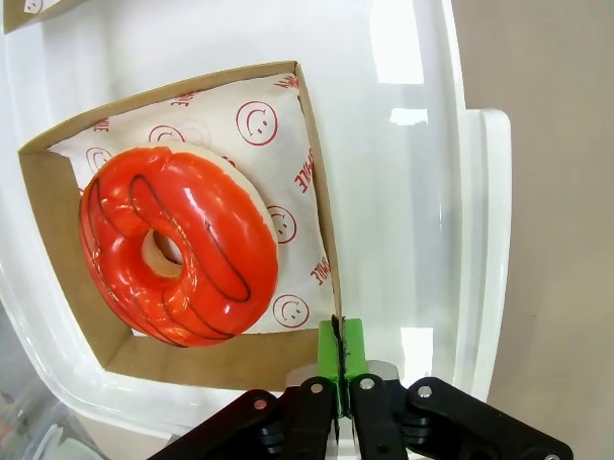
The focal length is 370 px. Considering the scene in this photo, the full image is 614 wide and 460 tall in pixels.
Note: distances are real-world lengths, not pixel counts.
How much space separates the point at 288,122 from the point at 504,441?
13.2cm

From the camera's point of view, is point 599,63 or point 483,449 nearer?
point 483,449

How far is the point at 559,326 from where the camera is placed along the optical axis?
0.16 meters

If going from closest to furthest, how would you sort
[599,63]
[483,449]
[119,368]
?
[483,449] < [599,63] < [119,368]

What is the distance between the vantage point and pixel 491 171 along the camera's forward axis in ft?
0.39

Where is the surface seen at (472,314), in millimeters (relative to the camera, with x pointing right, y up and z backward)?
(71, -36, -143)

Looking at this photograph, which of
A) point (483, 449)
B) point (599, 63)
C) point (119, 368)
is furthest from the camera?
point (119, 368)

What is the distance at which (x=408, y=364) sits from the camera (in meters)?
0.17

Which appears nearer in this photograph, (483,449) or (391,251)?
(483,449)

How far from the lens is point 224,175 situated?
0.13 metres

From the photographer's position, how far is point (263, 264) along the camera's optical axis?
0.452 feet

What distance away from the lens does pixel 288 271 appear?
16.4 centimetres

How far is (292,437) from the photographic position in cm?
8.5

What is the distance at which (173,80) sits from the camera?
0.14 m

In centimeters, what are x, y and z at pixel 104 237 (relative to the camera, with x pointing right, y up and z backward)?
(-8.6, -0.3, -13.9)

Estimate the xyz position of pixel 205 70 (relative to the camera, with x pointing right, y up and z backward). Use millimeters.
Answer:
(-42, 67, -139)

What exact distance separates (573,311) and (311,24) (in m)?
0.19

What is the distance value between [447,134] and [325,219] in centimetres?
5.8

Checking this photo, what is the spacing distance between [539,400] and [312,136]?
211 millimetres

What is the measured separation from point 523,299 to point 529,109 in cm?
9.3

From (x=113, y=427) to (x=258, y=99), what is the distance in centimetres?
29.6

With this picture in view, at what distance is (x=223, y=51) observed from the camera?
0.14 m

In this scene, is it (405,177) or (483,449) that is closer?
(483,449)
